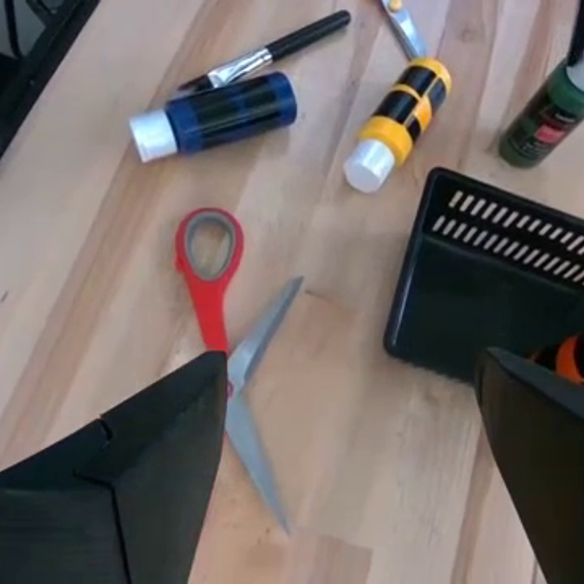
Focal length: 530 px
A speaker who always confuses left and right asks for 'the left one' of the red-handled scissors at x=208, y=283 and the green bottle at x=568, y=98 in this picture. Which do they actually want, the green bottle at x=568, y=98 or the red-handled scissors? Answer: The green bottle
If you crop this photo from the bottom edge upward, is the green bottle at x=568, y=98 the last of the two to be cut away, compared with the red-handled scissors? Answer: Yes
When the wrist drifts left in the image from above the green bottle at x=568, y=98, is it going away from or toward the red-handled scissors? Answer: Toward
